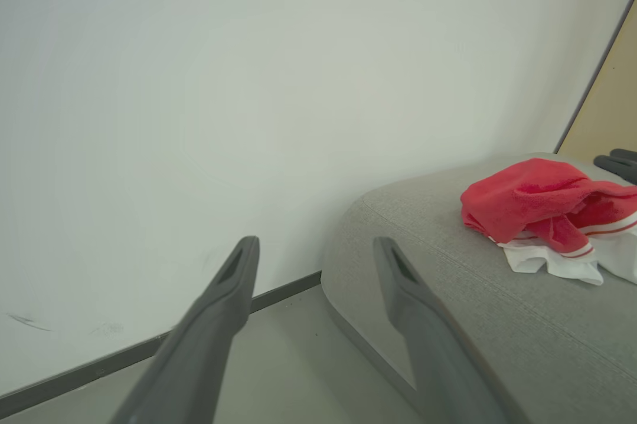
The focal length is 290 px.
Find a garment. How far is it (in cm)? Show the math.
Location: (567, 222)
Endpoints: (568, 277), (584, 174)
Size in the image = √((584 - 568)² + (277 - 174)²) = 104 px
Physical size ≈ 12.1 cm
Depth = focal length × physical size / size in the image = 290 × 12.1 / 104 = 33.7 cm
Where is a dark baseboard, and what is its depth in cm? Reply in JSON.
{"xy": [61, 384], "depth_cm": 44.5}
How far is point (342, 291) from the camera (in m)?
0.527
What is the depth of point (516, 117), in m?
0.977
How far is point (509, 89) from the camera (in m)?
0.839
